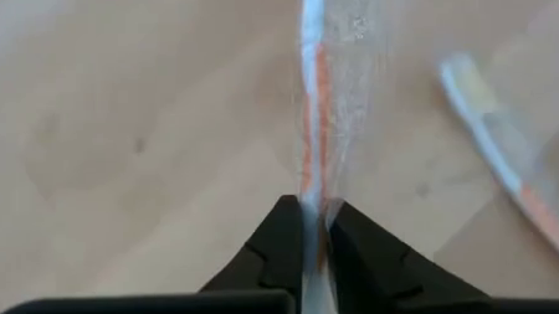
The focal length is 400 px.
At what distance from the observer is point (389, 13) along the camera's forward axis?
20.7 centimetres

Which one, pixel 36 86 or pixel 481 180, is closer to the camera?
pixel 481 180

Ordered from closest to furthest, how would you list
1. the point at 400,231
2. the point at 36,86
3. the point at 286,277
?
1. the point at 286,277
2. the point at 400,231
3. the point at 36,86

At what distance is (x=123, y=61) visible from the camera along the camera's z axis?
210mm

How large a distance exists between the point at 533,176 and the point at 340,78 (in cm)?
9.9

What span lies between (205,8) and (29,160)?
0.393 ft

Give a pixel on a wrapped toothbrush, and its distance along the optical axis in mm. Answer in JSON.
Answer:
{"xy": [313, 101], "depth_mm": 198}

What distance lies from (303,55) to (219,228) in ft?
0.31

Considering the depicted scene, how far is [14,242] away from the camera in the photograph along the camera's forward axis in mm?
190

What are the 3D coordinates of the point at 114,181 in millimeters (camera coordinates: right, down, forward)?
(-79, 12, 194)

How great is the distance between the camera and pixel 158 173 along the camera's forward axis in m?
0.19

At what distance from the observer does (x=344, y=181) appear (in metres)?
0.19

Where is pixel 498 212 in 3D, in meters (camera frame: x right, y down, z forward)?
(0.097, 0.025, 0.179)

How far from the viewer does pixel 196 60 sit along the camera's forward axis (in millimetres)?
207

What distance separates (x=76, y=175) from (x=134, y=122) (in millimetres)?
38

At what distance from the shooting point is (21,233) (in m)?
0.19

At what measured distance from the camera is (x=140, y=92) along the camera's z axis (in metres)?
0.20

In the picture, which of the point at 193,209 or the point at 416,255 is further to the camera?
the point at 193,209
